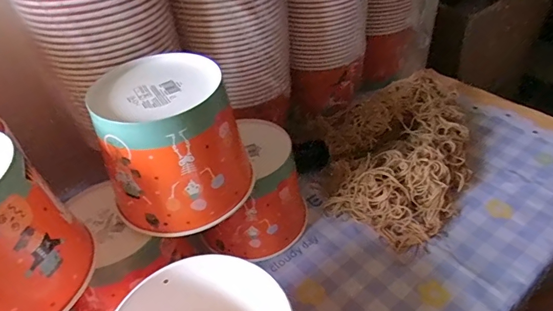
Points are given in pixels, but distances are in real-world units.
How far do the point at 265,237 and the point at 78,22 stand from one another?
33.5cm

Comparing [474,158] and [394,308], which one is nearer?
[394,308]

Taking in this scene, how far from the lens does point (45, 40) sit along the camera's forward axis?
436mm

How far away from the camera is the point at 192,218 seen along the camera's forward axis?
16.38 inches

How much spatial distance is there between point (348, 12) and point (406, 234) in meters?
0.34

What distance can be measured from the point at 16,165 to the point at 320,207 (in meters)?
0.40

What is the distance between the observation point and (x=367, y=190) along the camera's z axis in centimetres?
57.7

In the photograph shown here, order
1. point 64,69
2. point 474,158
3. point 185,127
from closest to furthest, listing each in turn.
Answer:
point 185,127 → point 64,69 → point 474,158

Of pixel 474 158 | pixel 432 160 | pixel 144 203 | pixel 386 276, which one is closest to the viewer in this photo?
pixel 144 203

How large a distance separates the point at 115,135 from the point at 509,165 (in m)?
0.61

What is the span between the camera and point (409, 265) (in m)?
0.53

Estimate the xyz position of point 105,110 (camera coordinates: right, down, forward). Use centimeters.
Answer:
(-16.2, -4.3, 38.0)

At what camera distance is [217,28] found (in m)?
0.52

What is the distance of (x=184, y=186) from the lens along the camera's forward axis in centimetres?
39.3

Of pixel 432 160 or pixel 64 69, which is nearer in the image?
pixel 64 69

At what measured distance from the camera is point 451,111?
691mm

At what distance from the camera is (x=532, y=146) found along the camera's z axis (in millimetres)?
703

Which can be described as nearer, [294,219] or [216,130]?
[216,130]

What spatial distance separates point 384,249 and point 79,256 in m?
0.38

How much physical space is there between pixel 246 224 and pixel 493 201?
0.38 meters

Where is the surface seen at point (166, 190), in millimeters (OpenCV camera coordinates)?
(-107, 34, 391)

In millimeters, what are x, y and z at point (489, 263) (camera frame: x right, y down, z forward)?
(281, 143, 529)

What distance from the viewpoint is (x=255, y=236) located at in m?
0.53
